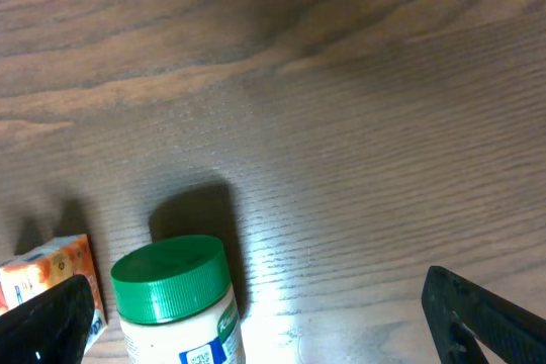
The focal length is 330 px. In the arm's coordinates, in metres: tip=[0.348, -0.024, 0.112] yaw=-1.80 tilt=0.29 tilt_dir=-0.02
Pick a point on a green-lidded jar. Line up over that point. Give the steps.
Green-lidded jar: at (171, 279)
Where the gripper would land: (263, 207)
Gap right in the picture ≈ -0.042 m
Gap up in the picture ≈ -0.022 m
Picture right, in the arm's axes = (cos(yaw), sin(yaw)) = (cos(-1.80), sin(-1.80)) = (-0.227, -0.974)
Picture up, in the arm's axes = (-sin(yaw), cos(yaw)) = (0.974, -0.227)
Move = gap right × picture right + gap up × picture up = -0.042 × (-0.227, -0.974) + (-0.022) × (0.974, -0.227) = (-0.012, 0.046) m
New position = tip + move = (0.348, -0.024) + (-0.012, 0.046) = (0.336, 0.022) m
Length of the move = √((-0.012)² + 0.046²) = 0.048 m
Lined up already (within 0.02 m)? 0.048 ≥ 0.02, so no
